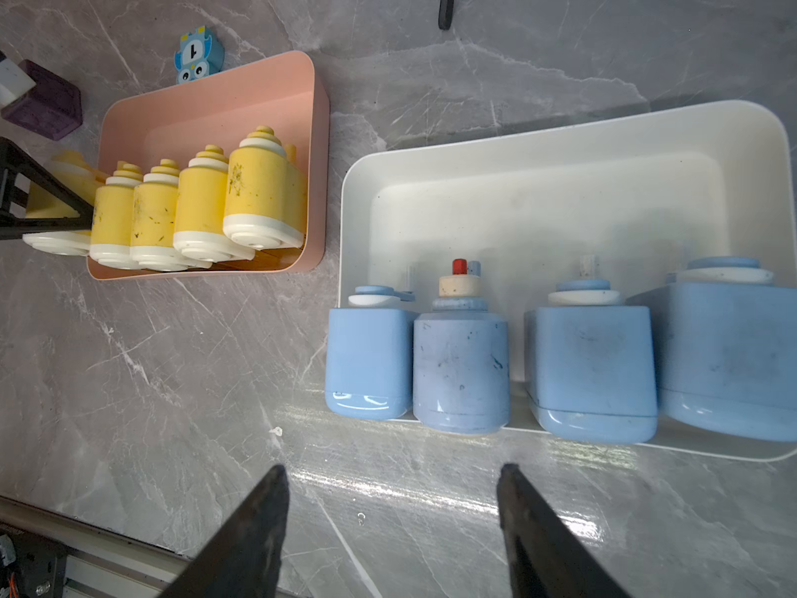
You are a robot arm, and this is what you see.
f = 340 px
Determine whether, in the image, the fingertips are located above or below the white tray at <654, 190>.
The fingertips appear below the white tray at <654, 190> in the image.
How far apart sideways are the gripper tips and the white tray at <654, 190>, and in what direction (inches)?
The off-center distance of the white tray at <654, 190> from the gripper centerline is 7.1 inches right.
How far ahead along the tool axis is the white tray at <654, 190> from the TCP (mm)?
The fingertips would come level with the white tray at <654, 190> after a forward move of 178 millimeters.
